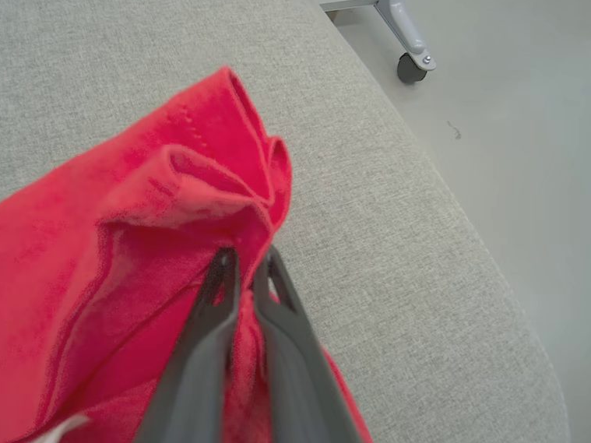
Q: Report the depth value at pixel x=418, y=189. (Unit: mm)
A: 269 mm
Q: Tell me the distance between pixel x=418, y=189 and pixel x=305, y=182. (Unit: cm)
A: 8.1 cm
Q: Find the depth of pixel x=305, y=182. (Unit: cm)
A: 23.6 cm
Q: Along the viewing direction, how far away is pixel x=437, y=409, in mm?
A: 207 mm
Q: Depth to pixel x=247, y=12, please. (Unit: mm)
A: 292 mm
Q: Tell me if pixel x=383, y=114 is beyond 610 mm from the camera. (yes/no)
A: no
